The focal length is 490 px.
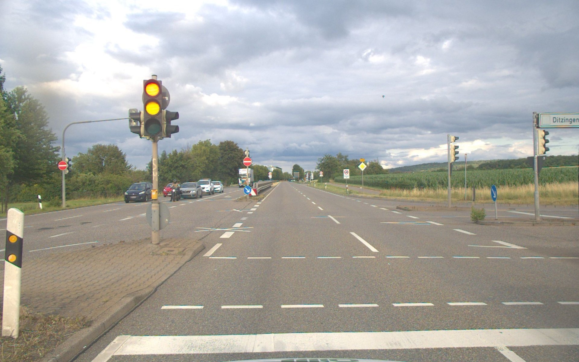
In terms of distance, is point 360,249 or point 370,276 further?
point 360,249

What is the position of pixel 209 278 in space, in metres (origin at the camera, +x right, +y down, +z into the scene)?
(-1.33, 1.50, 7.64)

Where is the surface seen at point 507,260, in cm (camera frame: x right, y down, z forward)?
(417, 154, 954)

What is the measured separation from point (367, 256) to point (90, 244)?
6.70 metres

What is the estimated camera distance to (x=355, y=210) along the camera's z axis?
82.4 feet

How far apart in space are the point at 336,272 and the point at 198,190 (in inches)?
1460

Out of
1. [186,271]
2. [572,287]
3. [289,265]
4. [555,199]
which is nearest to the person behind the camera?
[572,287]

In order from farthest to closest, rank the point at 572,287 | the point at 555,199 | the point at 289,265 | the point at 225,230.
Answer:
the point at 555,199 > the point at 225,230 > the point at 289,265 > the point at 572,287

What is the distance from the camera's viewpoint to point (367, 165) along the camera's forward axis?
4550 centimetres

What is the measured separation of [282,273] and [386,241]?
195 inches

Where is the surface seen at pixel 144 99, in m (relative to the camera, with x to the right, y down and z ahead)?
(-3.25, -1.62, 10.55)

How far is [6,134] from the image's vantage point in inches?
1277

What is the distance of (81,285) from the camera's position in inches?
273

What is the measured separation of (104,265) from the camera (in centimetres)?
860

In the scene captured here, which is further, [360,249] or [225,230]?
[225,230]

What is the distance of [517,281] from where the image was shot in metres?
7.43

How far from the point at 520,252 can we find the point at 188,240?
738 centimetres

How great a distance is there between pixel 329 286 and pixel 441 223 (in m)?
11.9

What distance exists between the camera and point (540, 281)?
24.5 feet

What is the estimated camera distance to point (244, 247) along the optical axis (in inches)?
438

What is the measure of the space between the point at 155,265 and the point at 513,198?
29.9 metres

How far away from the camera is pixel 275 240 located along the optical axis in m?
12.3

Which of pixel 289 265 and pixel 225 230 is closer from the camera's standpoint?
pixel 289 265
